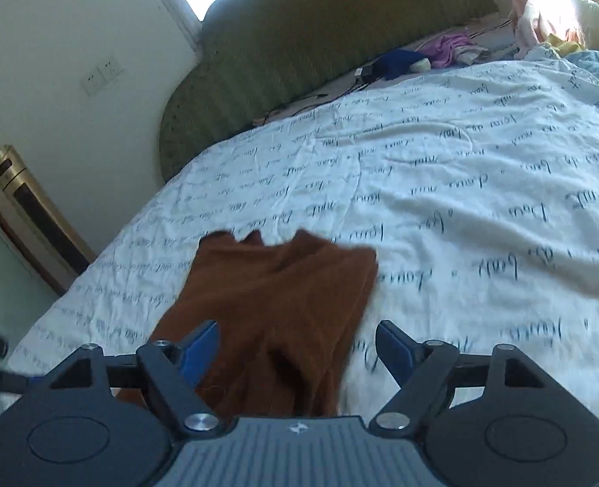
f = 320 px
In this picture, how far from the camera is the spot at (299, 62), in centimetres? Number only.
118.4
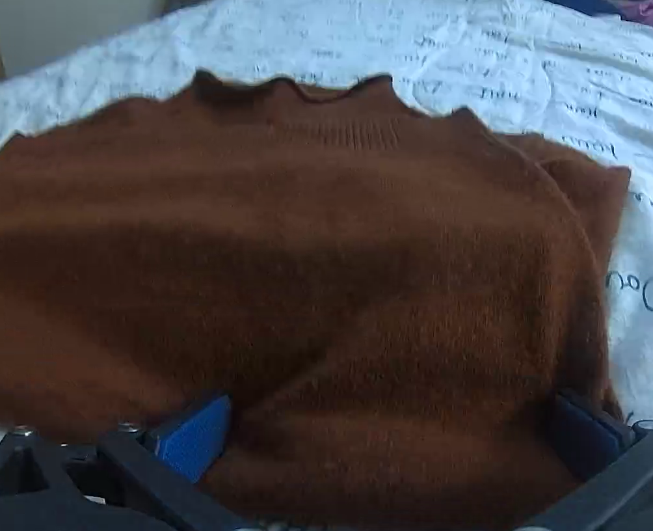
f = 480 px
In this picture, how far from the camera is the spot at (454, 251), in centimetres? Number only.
15.0
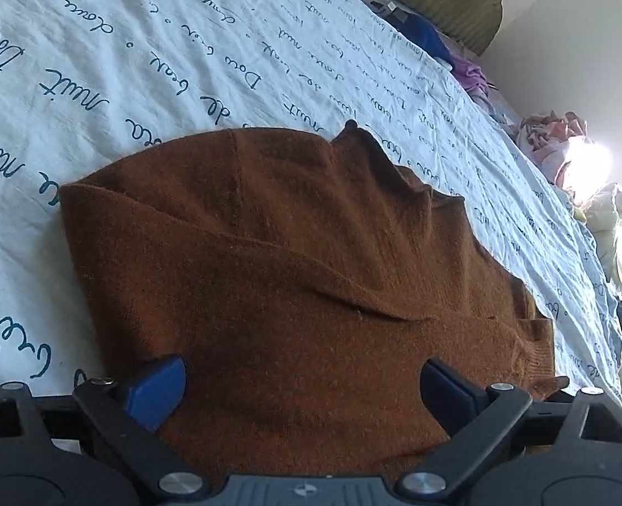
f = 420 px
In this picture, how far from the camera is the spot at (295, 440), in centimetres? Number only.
14.7
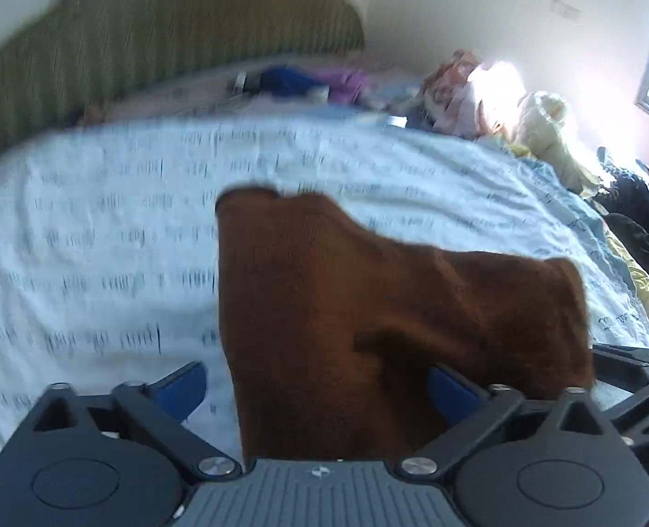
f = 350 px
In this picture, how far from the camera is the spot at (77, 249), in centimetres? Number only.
29.6
